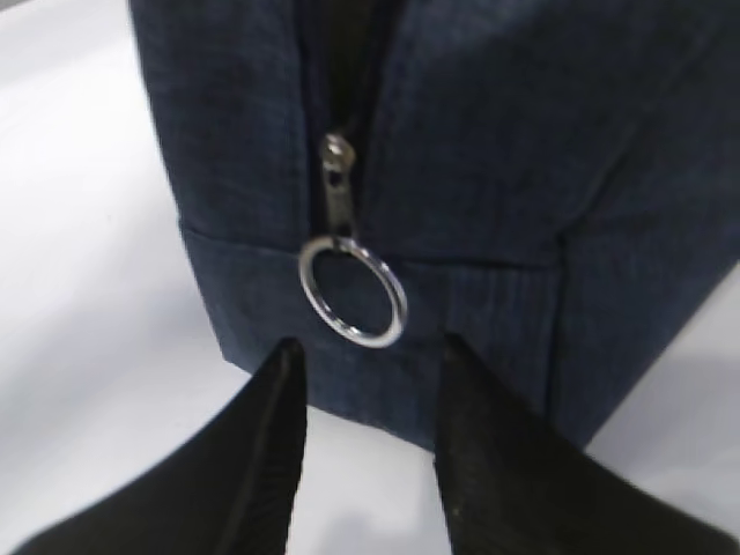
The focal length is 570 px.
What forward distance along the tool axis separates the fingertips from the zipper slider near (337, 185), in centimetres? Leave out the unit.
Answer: 1.5
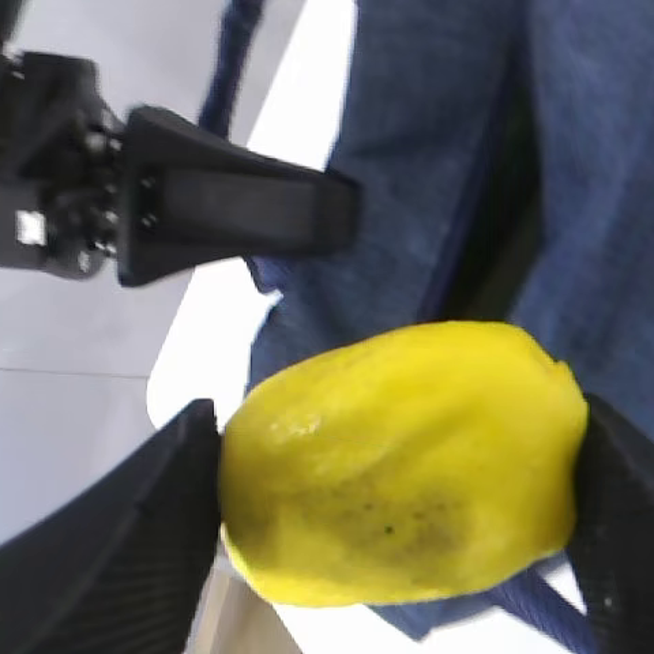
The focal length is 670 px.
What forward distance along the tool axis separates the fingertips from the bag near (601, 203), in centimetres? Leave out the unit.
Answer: 6.8
